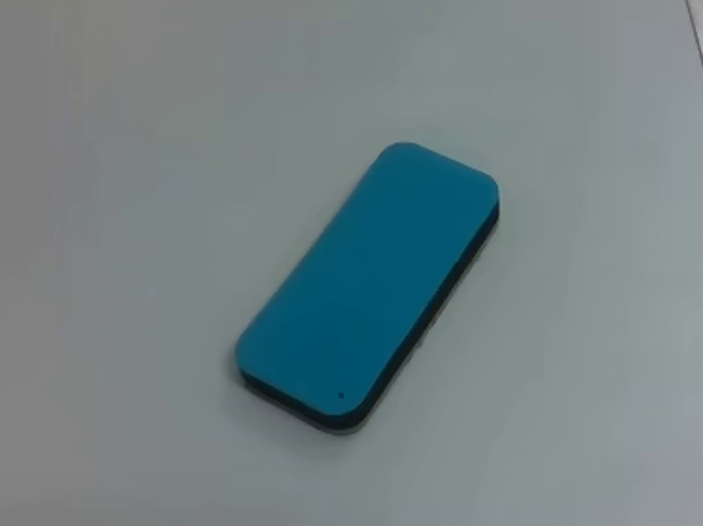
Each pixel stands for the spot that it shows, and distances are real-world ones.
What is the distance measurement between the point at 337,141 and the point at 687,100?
144 mm

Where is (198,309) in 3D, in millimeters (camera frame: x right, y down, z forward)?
(-56, 17, 424)

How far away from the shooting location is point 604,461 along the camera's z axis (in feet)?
1.226

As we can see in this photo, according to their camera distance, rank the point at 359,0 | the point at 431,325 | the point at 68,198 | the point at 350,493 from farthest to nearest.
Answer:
1. the point at 359,0
2. the point at 68,198
3. the point at 431,325
4. the point at 350,493

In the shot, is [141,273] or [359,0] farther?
[359,0]

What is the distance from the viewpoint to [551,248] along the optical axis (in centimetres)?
42.6

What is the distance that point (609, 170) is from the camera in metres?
0.445

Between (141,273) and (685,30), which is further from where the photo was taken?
(685,30)

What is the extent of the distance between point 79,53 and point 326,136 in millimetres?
123

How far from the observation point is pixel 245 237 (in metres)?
0.441

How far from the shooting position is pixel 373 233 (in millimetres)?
417

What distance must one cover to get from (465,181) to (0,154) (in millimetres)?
193

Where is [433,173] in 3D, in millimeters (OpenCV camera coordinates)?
(31, -34, 430)

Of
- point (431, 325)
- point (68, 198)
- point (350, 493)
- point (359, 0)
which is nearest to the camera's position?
point (350, 493)

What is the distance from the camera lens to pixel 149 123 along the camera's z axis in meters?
0.481

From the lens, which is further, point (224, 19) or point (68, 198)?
point (224, 19)

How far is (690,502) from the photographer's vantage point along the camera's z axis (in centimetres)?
36.3

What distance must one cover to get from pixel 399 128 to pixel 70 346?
15.5cm

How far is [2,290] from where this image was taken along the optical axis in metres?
0.437

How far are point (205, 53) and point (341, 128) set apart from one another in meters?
0.077

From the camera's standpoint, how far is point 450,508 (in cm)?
36.9

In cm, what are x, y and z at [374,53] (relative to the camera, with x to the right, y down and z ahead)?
(1.0, -9.1, 49.4)

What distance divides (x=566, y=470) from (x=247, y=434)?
0.107 m
